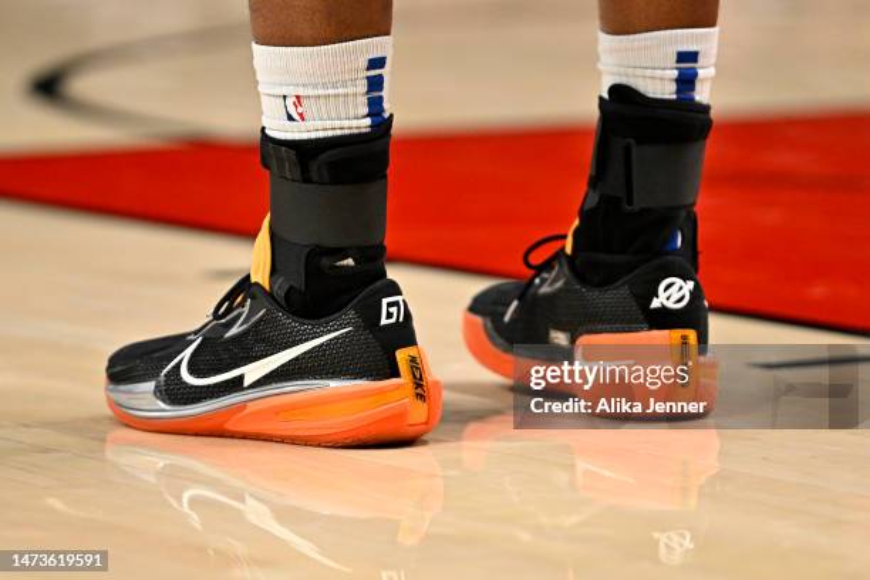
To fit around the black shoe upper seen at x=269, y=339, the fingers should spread 0.09 m.
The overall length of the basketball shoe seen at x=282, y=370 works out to 0.30 m.
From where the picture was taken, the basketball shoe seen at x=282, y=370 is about 2.42 m away.
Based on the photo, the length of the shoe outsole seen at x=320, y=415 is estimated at 0.29 m.
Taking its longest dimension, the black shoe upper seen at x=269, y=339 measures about 0.29 m.
